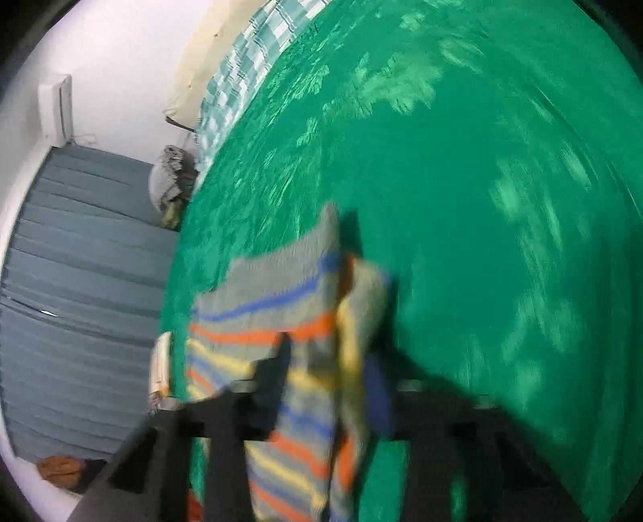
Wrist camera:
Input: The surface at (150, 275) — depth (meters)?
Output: 1.742 meters.
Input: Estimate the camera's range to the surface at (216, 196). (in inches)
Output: 21.2 inches.
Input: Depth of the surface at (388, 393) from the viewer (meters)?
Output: 0.067 meters.
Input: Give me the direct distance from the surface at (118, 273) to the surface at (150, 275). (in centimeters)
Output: 31.0 centimeters.
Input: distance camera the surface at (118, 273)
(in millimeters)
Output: 1557 millimeters.
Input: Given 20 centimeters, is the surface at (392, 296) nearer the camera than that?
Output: Yep.
